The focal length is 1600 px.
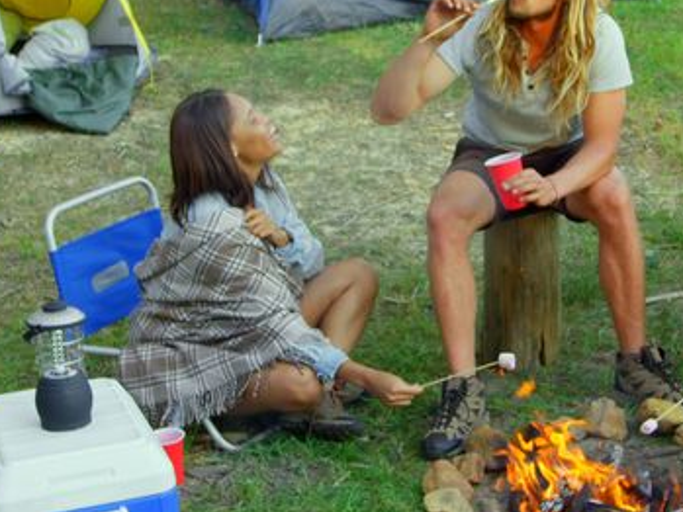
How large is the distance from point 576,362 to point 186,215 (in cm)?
125

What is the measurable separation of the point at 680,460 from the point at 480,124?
1.11 m

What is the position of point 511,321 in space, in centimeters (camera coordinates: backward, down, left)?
(-447, 18, -48)

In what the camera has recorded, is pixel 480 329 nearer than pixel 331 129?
Yes

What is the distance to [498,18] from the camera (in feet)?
13.7

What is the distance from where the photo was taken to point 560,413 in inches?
165

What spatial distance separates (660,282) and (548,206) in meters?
0.98

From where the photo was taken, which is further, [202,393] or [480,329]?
[480,329]

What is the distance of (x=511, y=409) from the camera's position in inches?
167

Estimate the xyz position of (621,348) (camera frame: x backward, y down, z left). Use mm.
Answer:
(-4269, 250, -751)

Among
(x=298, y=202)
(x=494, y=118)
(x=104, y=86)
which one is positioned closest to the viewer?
(x=494, y=118)

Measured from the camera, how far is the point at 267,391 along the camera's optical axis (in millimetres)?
3975

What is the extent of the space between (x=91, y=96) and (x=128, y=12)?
19.1 inches

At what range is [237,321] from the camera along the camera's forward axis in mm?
3970

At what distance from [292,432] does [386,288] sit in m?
1.21

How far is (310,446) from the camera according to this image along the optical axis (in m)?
4.05

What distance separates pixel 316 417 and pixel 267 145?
69cm

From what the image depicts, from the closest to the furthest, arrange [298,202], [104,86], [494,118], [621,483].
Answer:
[621,483] < [494,118] < [298,202] < [104,86]

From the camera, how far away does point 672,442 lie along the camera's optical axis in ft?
13.0

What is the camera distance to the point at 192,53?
8.16 metres

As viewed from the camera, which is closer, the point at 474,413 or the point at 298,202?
the point at 474,413

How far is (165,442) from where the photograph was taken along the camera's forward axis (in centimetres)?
360

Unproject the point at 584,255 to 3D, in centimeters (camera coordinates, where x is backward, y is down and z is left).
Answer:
(-541, 0, -83)
